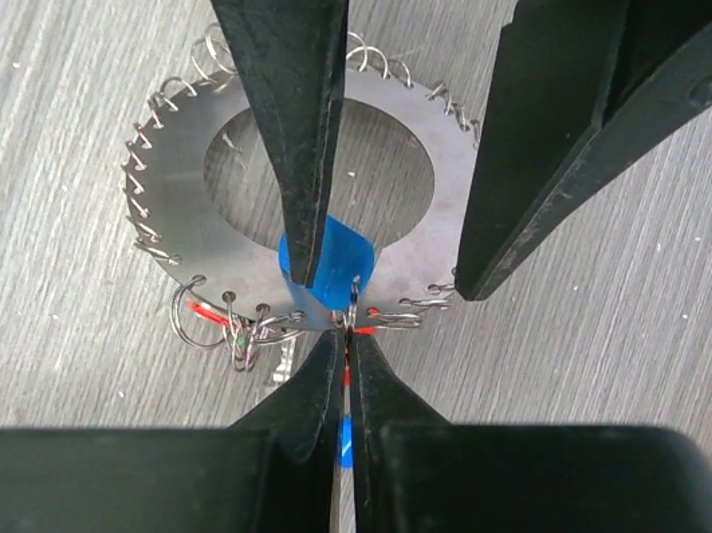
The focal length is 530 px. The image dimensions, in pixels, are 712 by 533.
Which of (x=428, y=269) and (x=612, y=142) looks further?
(x=428, y=269)

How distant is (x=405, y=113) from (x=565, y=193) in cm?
12.6

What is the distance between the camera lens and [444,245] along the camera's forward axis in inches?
7.23

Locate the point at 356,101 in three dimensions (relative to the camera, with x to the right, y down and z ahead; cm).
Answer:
(0.0, -7.7, 24.7)

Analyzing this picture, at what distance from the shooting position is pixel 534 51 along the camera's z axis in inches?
4.51

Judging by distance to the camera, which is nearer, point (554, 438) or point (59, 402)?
point (554, 438)

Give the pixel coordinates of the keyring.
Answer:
(176, 181)

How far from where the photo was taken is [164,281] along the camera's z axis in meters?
0.235

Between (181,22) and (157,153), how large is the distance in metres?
0.081

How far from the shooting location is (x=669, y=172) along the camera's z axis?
0.927 ft

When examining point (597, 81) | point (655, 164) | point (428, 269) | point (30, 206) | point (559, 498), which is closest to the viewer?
point (559, 498)

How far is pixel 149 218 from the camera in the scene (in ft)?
0.562

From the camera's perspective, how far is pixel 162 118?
0.192 metres

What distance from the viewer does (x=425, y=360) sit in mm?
261

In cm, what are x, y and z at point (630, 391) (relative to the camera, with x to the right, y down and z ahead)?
(15.1, 6.9, 28.5)

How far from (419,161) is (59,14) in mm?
168

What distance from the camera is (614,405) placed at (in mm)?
284

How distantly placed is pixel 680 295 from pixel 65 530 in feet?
1.063
